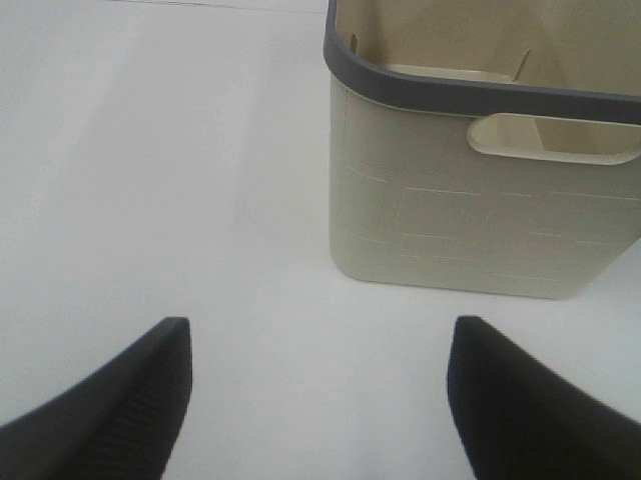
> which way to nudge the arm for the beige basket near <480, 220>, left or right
Right
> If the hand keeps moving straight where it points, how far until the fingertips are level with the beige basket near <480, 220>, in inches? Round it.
8 in
